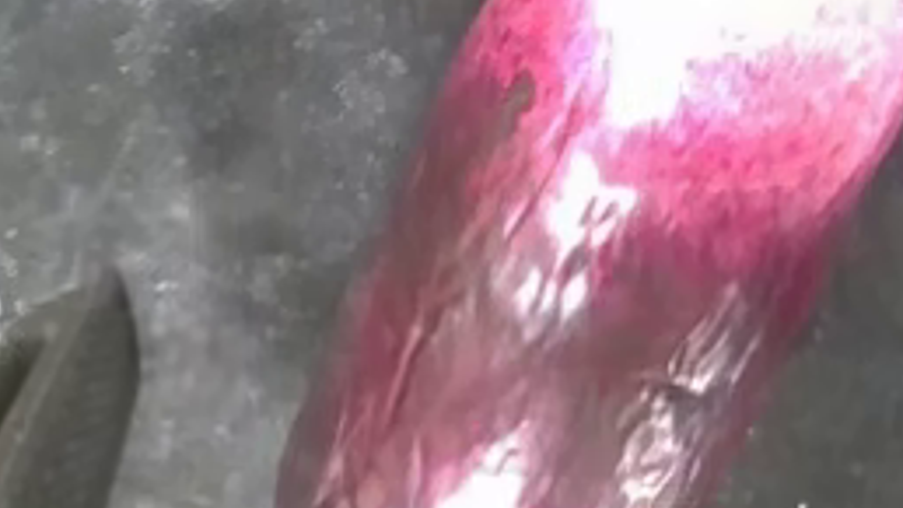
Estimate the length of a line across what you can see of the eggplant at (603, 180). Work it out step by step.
Actual span ≈ 3.8 cm
Edge pixels: (438, 98), (814, 286)
Span in the image = √((814 − 438)² + (286 − 98)²) = 420 px
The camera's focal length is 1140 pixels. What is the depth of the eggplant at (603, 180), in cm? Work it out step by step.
Depth = focal length × actual span / span in the image = 1140 × 3.8 / 420 = 10.3 cm
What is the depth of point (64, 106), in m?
0.130
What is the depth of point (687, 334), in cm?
10.0
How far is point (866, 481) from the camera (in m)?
0.156
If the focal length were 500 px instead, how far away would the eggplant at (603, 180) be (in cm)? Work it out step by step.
Depth = focal length × actual span / span in the image = 500 × 3.8 / 420 = 4.5 cm
